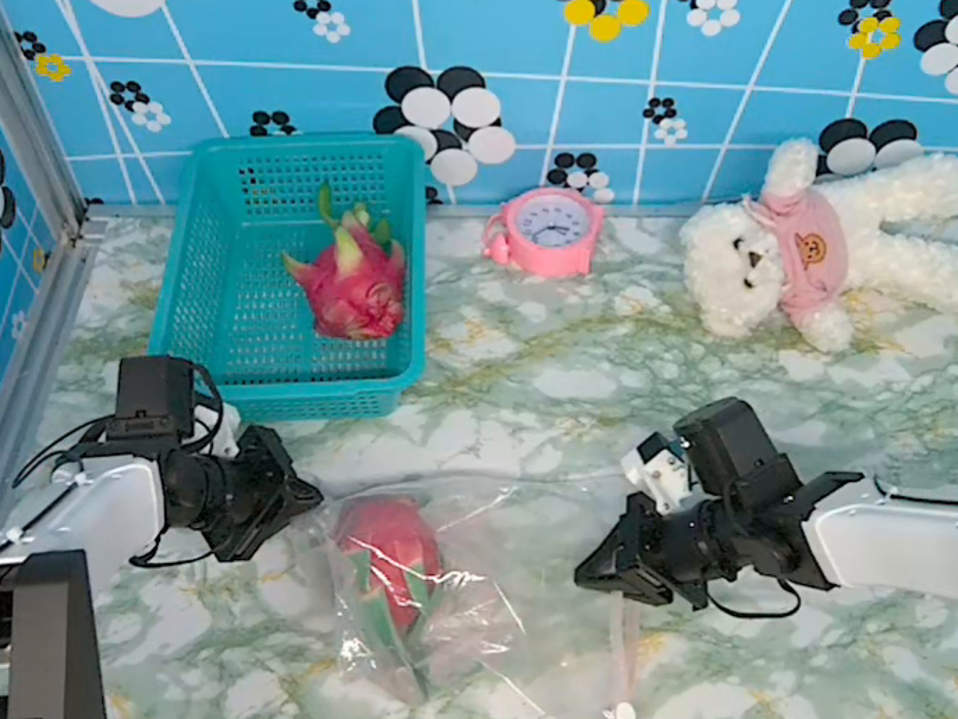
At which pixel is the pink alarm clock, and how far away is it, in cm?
(545, 230), 117.8 cm
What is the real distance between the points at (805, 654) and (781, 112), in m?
0.596
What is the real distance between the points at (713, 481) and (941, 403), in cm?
39.6
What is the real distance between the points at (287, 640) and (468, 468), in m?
0.234
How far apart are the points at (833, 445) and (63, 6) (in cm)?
90.1
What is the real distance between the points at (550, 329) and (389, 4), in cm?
38.4
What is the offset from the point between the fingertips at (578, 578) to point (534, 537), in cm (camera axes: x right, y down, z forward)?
-3.7, -2.3, 5.9
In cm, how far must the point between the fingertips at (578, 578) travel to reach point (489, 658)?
10.8
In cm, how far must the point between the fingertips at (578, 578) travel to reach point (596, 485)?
11.0
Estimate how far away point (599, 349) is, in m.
1.103
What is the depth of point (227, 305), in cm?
113.4
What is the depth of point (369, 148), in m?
1.165
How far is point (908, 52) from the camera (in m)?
1.102
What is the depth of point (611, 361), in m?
1.093
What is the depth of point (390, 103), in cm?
116.2
